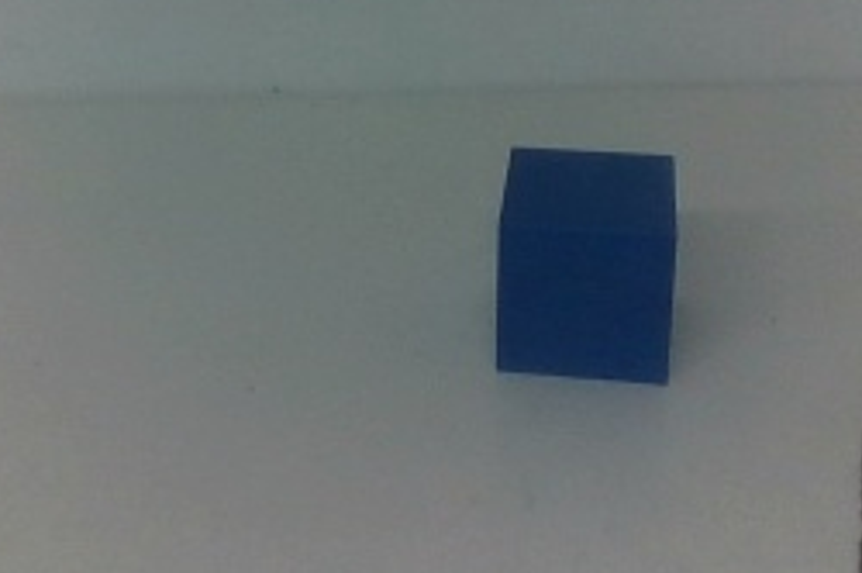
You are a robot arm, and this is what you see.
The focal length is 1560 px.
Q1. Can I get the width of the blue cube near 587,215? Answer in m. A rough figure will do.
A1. Around 0.05 m.

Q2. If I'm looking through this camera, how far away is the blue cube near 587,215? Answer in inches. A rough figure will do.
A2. Around 18 in.

